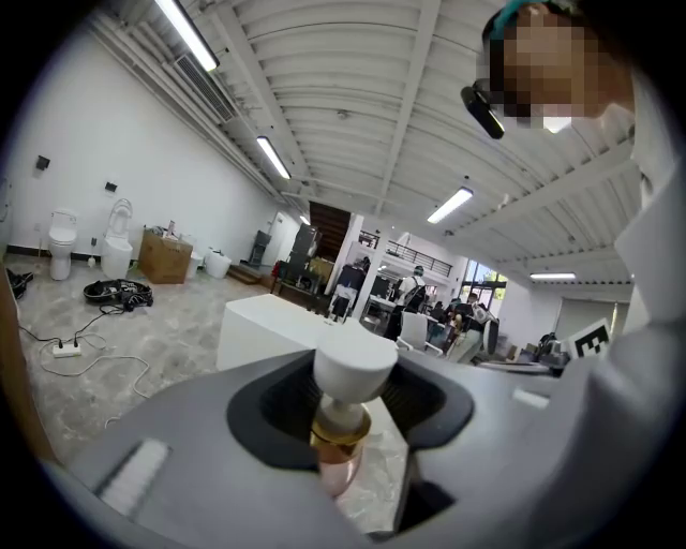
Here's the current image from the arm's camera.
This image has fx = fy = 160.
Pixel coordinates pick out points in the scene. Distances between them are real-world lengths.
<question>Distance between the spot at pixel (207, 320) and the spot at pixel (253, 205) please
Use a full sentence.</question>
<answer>The distance of the spot at pixel (207, 320) from the spot at pixel (253, 205) is about 3512 mm.</answer>
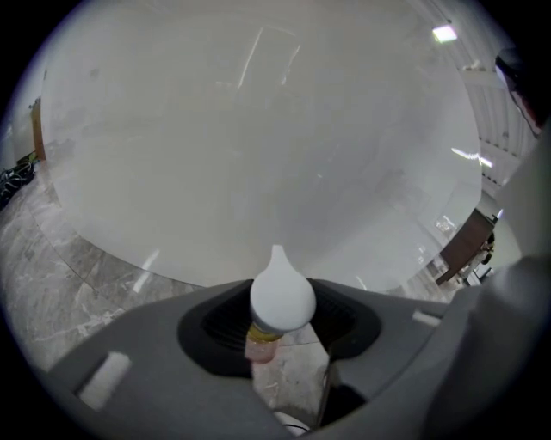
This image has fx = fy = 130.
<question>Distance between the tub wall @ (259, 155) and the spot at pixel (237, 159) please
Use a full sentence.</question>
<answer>The distance of the tub wall @ (259, 155) from the spot at pixel (237, 159) is about 114 mm.</answer>
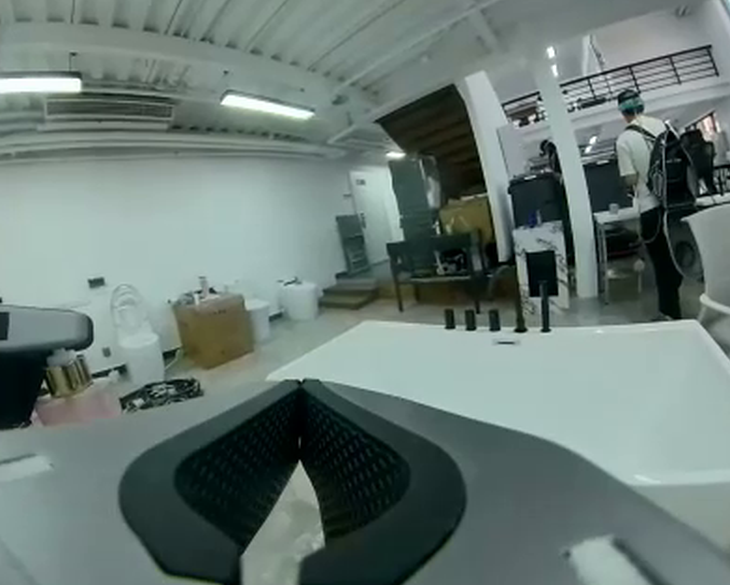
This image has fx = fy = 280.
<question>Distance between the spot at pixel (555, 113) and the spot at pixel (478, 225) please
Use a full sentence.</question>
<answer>The distance of the spot at pixel (555, 113) from the spot at pixel (478, 225) is about 1432 mm.</answer>
